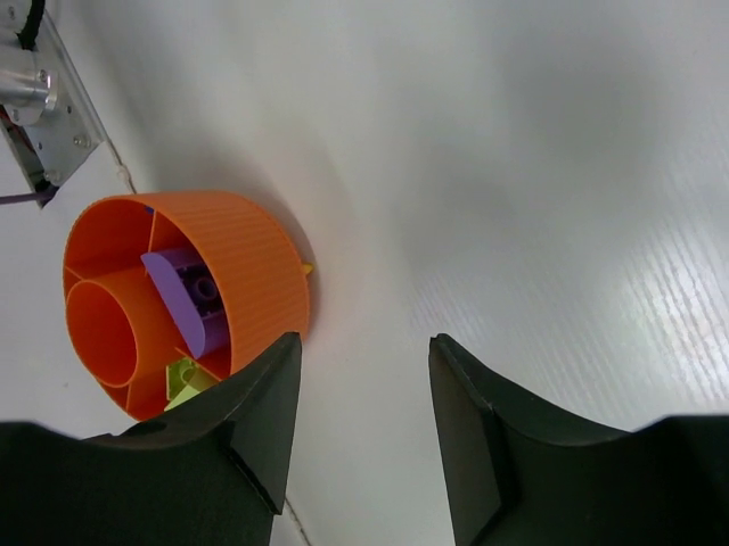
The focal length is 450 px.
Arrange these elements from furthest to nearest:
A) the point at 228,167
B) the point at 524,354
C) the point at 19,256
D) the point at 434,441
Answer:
the point at 19,256 > the point at 228,167 > the point at 434,441 > the point at 524,354

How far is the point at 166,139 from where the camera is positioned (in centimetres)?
34.8

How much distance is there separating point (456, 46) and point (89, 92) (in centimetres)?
31.7

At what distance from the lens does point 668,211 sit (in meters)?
0.214

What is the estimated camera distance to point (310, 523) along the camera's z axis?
37.2 centimetres

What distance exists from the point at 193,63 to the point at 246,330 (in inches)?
8.25

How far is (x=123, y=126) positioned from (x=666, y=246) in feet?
1.298

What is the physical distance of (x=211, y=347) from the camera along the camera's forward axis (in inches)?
9.36

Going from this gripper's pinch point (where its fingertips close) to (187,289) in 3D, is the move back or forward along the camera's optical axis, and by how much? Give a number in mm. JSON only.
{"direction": "forward", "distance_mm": 82}

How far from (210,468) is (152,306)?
200 mm

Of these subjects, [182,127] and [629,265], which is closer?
[629,265]

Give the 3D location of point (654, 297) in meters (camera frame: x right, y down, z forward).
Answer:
(0.143, 0.010, 0.225)

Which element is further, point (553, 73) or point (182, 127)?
point (182, 127)

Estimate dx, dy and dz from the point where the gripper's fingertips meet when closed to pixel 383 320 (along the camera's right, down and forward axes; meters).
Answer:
(0.010, 0.006, 0.149)

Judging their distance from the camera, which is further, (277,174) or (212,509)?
(277,174)

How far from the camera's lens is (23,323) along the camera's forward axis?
0.499 meters

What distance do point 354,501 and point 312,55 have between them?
1.049 feet

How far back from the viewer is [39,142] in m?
0.407

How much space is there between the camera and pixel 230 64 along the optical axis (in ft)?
1.003

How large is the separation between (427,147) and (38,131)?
370 millimetres

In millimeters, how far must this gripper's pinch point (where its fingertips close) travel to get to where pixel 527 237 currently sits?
138

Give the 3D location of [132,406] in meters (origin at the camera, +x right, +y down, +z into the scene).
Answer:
(-0.158, 0.085, 0.293)

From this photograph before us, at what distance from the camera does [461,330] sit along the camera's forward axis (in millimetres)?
275

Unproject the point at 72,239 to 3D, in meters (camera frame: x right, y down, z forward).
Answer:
(-0.188, -0.025, 0.278)

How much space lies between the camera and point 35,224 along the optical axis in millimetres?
447

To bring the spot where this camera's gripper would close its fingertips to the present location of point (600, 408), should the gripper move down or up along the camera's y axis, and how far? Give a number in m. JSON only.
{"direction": "down", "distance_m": 0.051}

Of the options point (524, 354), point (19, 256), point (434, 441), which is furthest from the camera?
point (19, 256)
